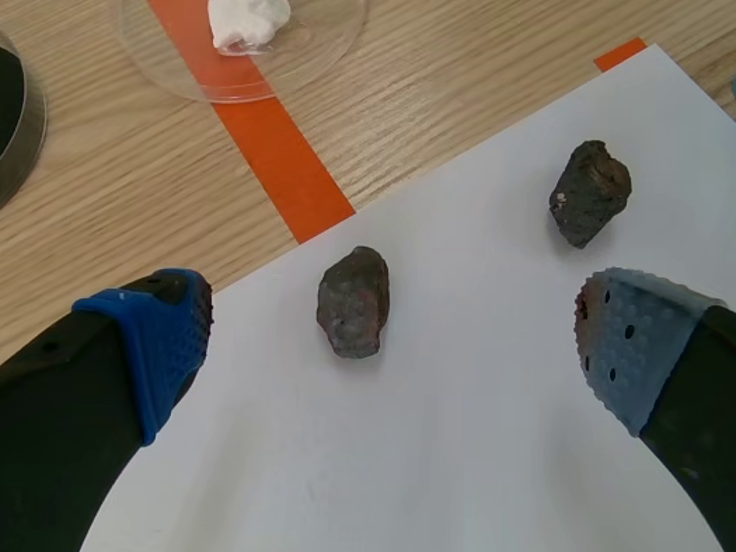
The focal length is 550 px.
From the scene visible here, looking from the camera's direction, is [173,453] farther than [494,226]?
No

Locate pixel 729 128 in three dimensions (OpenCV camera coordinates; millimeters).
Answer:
(113, -46, 177)

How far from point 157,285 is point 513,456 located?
99 millimetres

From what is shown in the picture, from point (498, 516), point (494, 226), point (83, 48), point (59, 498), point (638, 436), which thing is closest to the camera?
point (59, 498)

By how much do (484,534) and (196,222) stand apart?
120 millimetres

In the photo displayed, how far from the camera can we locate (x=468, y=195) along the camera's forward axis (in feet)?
0.56

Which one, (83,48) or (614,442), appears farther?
(83,48)

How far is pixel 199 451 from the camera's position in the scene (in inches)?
5.68

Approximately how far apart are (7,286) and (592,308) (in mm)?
163

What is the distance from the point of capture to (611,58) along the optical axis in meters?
0.19

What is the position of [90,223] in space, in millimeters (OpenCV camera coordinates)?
(-87, -17, 169)

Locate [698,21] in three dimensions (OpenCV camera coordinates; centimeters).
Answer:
(11.2, -8.6, 19.3)

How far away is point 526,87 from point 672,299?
113 millimetres

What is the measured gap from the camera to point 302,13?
0.20 metres

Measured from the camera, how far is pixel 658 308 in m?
0.09

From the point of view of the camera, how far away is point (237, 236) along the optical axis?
16.7 cm

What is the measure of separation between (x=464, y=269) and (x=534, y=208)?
3.0 centimetres

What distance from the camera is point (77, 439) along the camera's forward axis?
0.08 meters

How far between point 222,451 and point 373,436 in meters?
0.04

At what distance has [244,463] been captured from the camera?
14.3 cm

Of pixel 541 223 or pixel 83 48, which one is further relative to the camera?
pixel 83 48

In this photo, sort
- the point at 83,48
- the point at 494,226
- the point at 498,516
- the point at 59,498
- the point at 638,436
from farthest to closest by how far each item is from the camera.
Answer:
1. the point at 83,48
2. the point at 494,226
3. the point at 498,516
4. the point at 638,436
5. the point at 59,498

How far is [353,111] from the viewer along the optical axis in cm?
18.2
